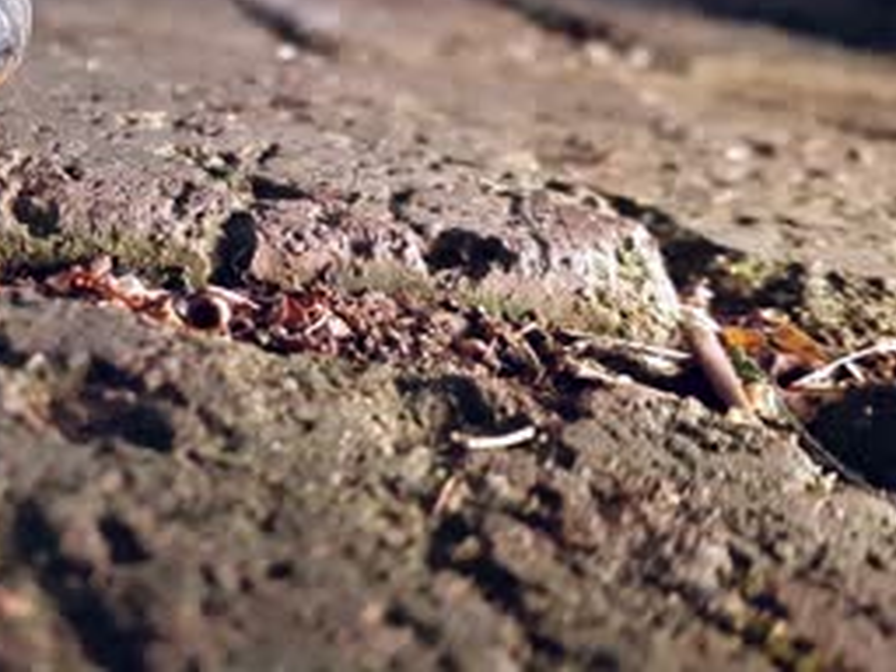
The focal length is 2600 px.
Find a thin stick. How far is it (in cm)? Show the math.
Position in the image: (712, 355)
Opposite edges: (687, 302), (747, 414)
Size in pixels = sqrt((747 - 687)^2 + (414 - 302)^2) = 127 px
True size: about 1.5 cm
Depth = focal length * true size / size in pixels = 2600 * 1.5 / 127 = 30.7 cm
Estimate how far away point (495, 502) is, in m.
0.27
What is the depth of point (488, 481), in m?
0.27
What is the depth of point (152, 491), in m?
0.26
